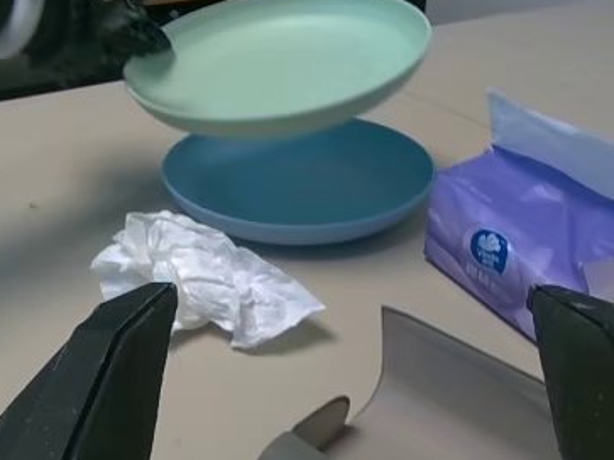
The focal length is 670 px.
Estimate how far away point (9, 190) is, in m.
0.474
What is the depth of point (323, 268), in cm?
39.5
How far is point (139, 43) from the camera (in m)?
0.413
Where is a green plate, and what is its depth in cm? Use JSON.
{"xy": [291, 61], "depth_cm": 45.5}
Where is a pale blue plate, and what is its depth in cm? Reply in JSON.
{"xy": [335, 185], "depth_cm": 48.0}
